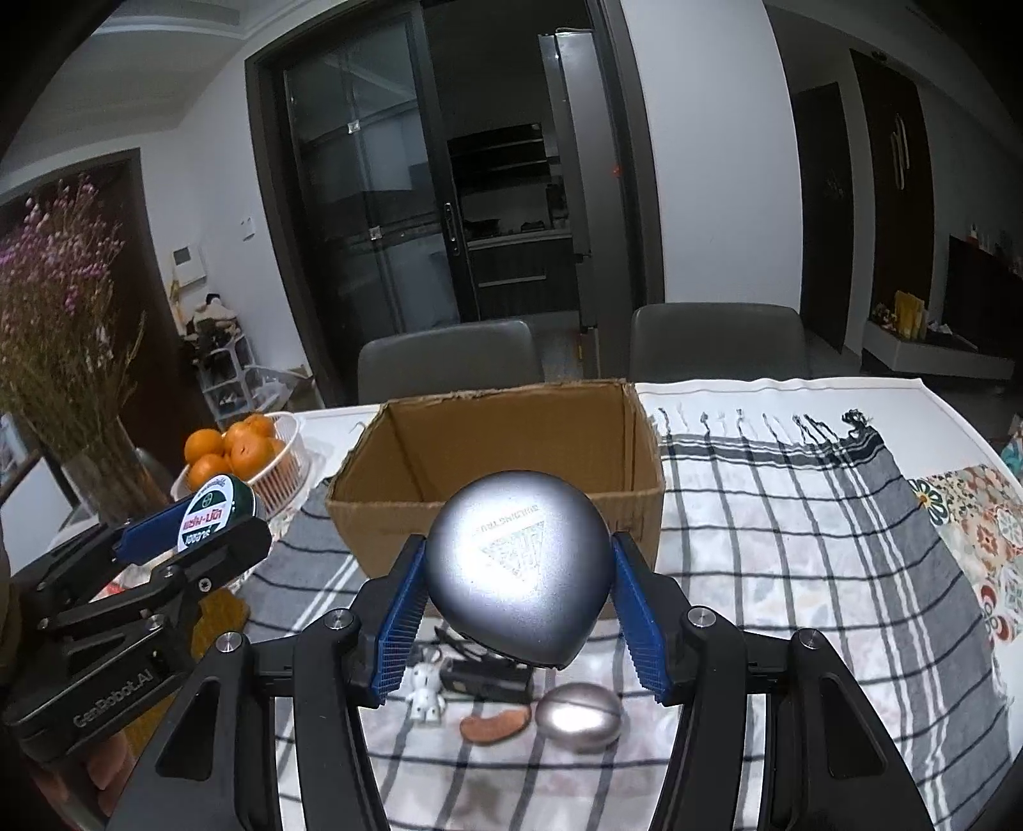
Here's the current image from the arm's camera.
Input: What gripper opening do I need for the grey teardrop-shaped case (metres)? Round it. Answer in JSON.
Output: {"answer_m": 0.05}
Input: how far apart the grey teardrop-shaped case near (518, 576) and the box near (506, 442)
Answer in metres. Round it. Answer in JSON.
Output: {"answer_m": 0.29}
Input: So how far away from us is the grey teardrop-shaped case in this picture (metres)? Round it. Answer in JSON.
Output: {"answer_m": 0.10}
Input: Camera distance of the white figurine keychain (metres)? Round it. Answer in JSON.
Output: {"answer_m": 0.25}
